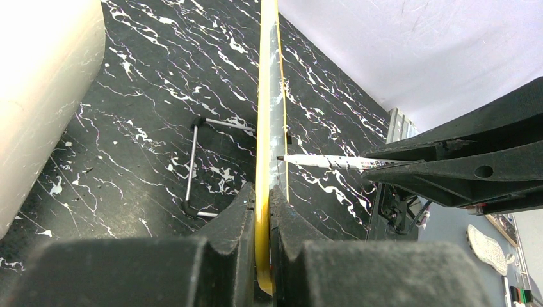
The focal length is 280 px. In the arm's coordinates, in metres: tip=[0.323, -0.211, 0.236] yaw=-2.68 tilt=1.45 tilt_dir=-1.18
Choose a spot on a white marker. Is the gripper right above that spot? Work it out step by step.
White marker: pixel (340, 162)
Going straight down, the gripper lands at: (262, 189)
Gap right in the image ≈ 0.080 m
Gap up in the image ≈ 0.048 m
Image right, in the arm's axes = (cos(yaw), sin(yaw)) = (cos(-2.68), sin(-2.68)) = (-0.895, -0.445)
Image up, in the arm's axes = (-sin(yaw), cos(yaw)) = (0.445, -0.895)
Move = gap right × image right + gap up × image up = 0.080 × (-0.895, -0.445) + 0.048 × (0.445, -0.895) = (-0.050, -0.079) m
Target = tip + move = (0.323, -0.211) + (-0.050, -0.079) = (0.273, -0.290) m
Length of the move = √((-0.050)² + (-0.079)²) = 0.093 m
Lined up (within 0.02 m)? 0.093 ≥ 0.02, so no
